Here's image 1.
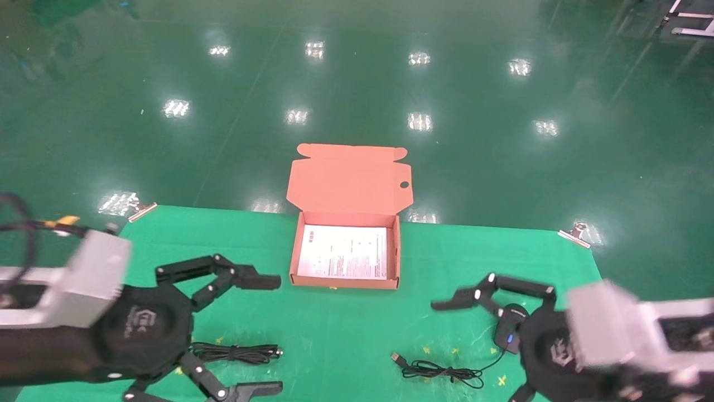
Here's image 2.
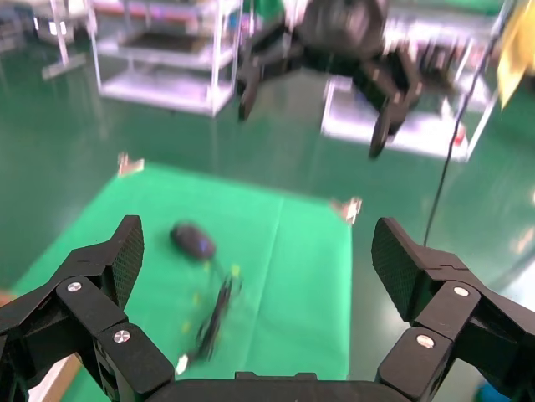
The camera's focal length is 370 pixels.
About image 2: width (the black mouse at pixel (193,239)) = 5cm
